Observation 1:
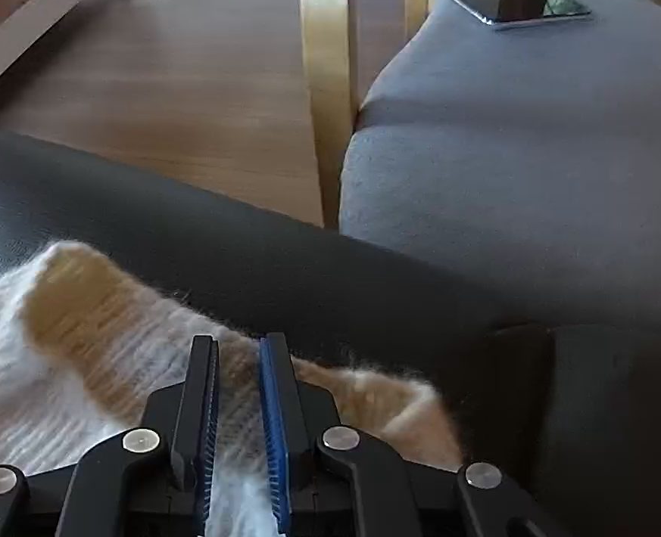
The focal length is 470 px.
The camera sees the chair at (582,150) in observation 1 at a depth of 29.2 centimetres.
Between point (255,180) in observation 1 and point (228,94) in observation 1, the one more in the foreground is point (255,180) in observation 1.
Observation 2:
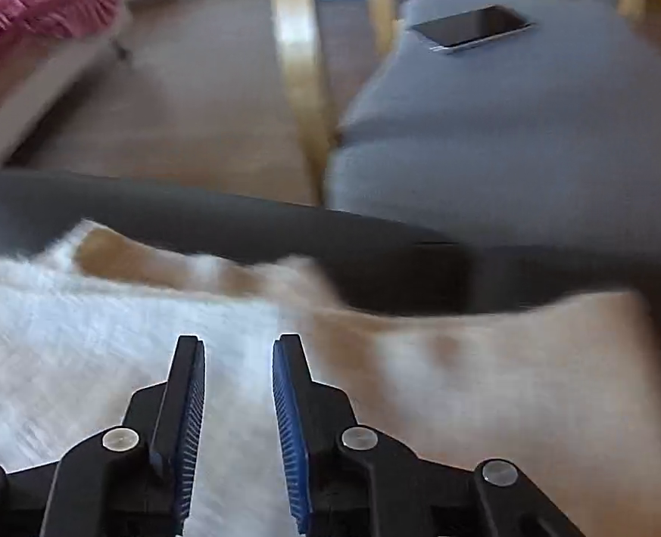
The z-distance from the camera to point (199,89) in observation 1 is 110.4 centimetres.
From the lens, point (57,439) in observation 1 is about 11.0 centimetres away.
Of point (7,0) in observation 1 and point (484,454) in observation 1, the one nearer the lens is point (484,454) in observation 1.
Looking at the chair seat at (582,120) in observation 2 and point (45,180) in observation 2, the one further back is the chair seat at (582,120) in observation 2.
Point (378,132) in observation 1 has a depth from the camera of 31.8 centimetres.
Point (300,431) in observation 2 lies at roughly 8.3 centimetres from the camera.
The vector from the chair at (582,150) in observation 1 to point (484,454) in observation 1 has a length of 25.4 centimetres.
